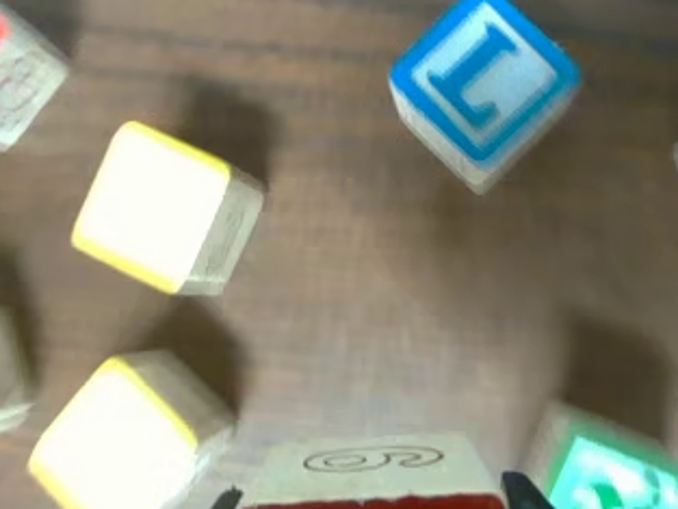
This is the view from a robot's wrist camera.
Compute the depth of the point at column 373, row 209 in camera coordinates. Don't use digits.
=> Eighteen centimetres
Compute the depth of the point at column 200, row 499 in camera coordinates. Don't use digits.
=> Nineteen centimetres
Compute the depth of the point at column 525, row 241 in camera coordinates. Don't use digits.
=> Eighteen centimetres
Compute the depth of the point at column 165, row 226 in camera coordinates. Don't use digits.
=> Sixteen centimetres
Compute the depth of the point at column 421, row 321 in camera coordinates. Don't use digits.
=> Eighteen centimetres
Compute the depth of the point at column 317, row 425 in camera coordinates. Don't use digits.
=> Eighteen centimetres
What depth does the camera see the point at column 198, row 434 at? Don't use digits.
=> Sixteen centimetres
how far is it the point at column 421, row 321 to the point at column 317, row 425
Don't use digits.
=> Four centimetres
